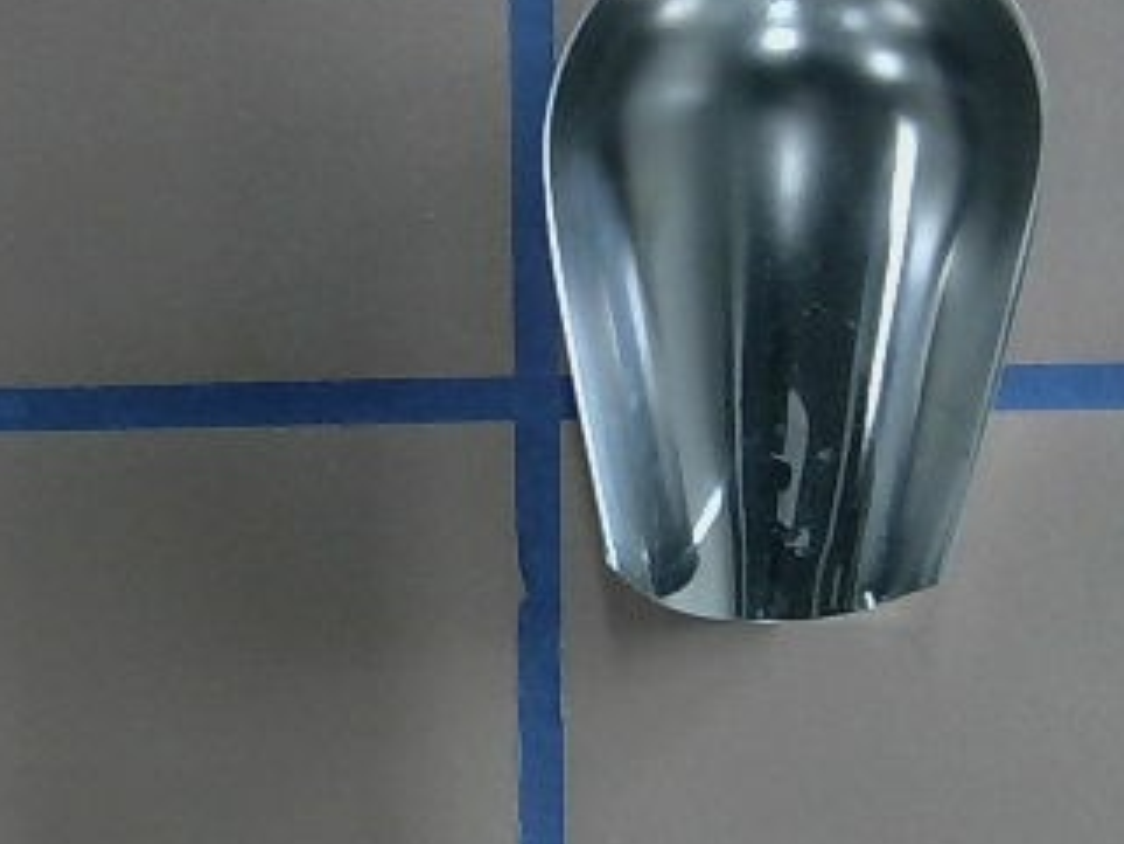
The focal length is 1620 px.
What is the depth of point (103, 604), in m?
0.365
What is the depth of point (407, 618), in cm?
36.0
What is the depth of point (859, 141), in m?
0.316
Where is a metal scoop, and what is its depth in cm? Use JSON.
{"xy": [793, 250], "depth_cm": 32.3}
